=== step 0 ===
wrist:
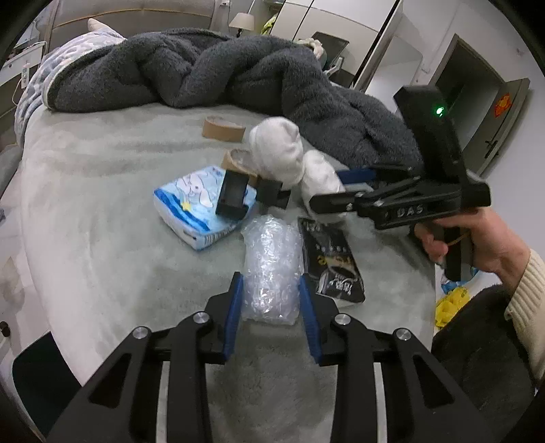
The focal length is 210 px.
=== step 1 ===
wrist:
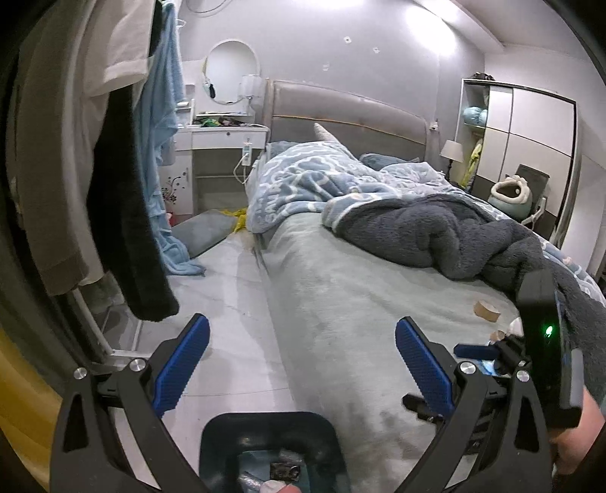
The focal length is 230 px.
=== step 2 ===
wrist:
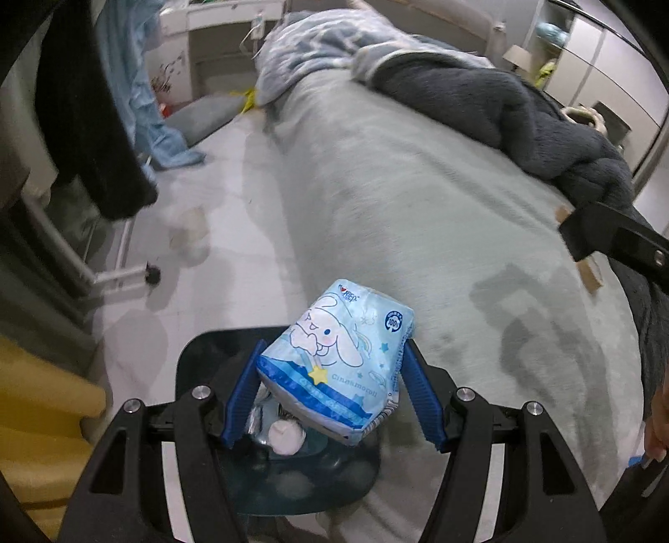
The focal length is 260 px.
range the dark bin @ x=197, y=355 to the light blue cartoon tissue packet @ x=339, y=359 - 9.5 inches.
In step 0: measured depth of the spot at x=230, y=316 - 3.2 inches.
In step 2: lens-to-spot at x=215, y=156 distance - 34.4 inches.
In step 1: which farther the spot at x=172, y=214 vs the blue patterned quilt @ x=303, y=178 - The spot at x=172, y=214.
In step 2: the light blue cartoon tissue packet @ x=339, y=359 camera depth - 4.0 inches.
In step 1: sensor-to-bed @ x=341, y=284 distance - 16.3 inches.
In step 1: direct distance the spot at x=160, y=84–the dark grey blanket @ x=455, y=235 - 39.2 inches.
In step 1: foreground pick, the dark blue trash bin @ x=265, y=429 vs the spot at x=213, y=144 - The dark blue trash bin @ x=265, y=429.
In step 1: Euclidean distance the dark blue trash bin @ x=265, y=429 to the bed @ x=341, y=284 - 11.5 inches.
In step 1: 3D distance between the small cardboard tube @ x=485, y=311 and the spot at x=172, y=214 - 65.6 inches.
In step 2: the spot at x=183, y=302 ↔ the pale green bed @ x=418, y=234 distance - 22.9 inches.
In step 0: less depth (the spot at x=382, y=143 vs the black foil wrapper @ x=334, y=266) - The black foil wrapper @ x=334, y=266.
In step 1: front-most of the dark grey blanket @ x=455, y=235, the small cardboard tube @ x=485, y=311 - The small cardboard tube.
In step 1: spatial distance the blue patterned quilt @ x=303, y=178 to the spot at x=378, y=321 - 21.7 inches.
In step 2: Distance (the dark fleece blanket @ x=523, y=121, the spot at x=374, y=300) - 15.6 inches.
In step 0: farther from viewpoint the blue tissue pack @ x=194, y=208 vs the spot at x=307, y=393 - The blue tissue pack @ x=194, y=208.
